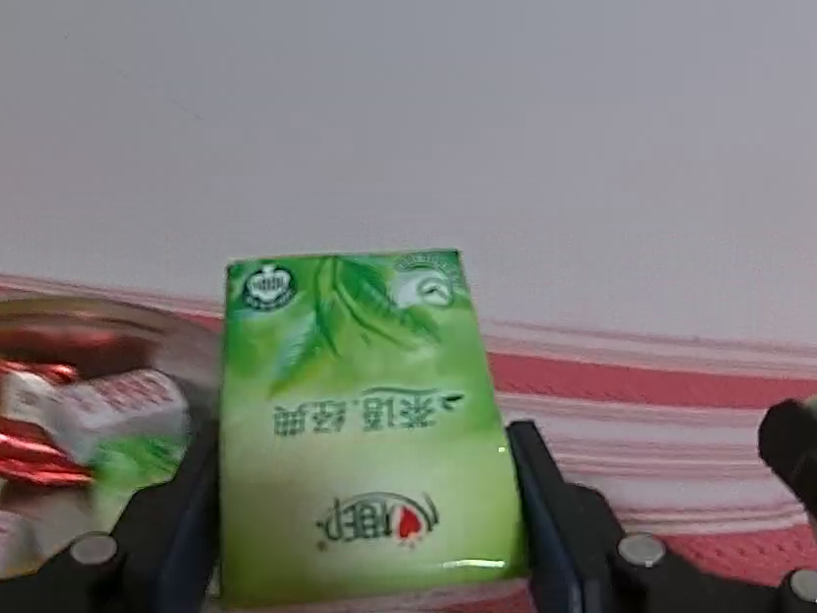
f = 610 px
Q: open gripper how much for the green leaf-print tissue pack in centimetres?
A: around 4.9 cm
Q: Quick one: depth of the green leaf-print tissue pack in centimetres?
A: around 10.1 cm
